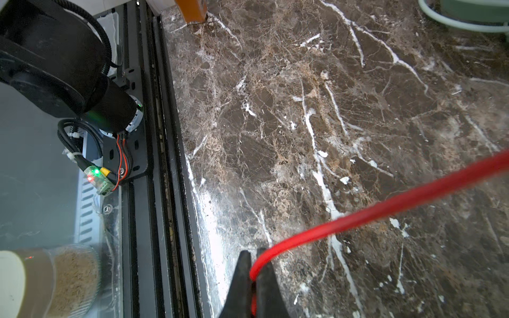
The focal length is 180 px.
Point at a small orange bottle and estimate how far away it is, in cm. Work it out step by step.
Pixel: (189, 10)
Edges: (180, 11), (206, 11)
Apparent size = 206 - 180 = 26 px
Real size: about 4.7 cm
Depth = focal length * real size / apparent size = 180 * 4.7 / 26 = 32.5 cm
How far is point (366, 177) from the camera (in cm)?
21.2
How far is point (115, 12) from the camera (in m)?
0.399
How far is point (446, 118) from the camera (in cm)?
22.1
